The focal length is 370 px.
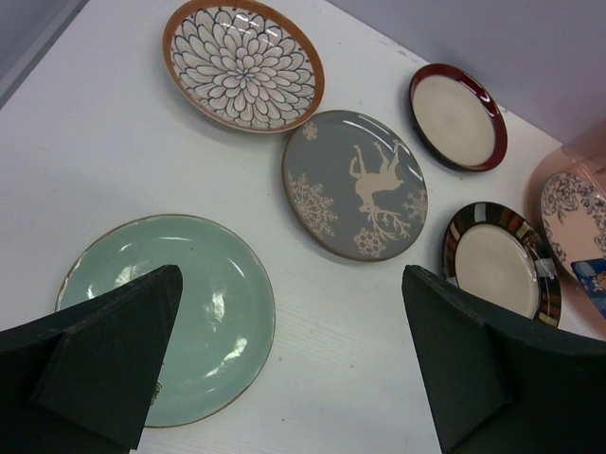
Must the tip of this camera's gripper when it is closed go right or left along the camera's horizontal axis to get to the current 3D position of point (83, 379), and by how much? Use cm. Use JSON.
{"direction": "left", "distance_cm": 4.5}

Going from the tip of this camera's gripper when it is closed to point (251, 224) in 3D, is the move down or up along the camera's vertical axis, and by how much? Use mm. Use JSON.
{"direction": "up", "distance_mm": 24}

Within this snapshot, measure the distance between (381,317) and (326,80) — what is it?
1.110ft

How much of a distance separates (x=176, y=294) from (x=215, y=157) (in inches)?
12.29

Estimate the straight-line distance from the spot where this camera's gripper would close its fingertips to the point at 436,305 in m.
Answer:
0.059

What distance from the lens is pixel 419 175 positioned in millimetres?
523

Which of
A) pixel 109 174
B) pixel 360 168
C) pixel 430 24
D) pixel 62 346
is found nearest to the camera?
pixel 62 346

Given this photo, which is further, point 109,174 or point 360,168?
point 360,168

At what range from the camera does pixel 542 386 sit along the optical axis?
6.3 cm

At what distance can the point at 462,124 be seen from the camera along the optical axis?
2.002 ft

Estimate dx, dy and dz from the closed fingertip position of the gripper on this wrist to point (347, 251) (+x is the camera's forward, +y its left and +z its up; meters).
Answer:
(0.296, -0.057, -0.007)

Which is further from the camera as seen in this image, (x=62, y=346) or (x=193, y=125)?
(x=193, y=125)

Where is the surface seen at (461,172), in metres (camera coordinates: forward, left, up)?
(0.580, -0.246, 0.093)

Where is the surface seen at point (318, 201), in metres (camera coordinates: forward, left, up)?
(0.458, -0.016, 0.037)

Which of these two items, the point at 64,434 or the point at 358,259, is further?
the point at 358,259

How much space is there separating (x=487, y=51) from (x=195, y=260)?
22.42 inches

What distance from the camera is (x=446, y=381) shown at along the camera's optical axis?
0.106 m

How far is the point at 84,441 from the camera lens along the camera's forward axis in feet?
0.284

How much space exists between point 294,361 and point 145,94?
346 millimetres

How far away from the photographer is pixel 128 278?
353mm

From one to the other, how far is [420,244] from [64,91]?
46.2 cm

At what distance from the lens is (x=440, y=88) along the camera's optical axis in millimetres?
614

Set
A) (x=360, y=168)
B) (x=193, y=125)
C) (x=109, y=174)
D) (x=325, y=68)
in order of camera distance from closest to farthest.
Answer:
1. (x=109, y=174)
2. (x=193, y=125)
3. (x=360, y=168)
4. (x=325, y=68)

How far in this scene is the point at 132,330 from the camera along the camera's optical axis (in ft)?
0.353

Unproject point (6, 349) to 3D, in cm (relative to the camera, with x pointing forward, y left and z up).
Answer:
(6.4, 5.3, -2.1)

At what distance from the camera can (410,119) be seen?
57.4 cm

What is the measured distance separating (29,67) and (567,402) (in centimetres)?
50.7
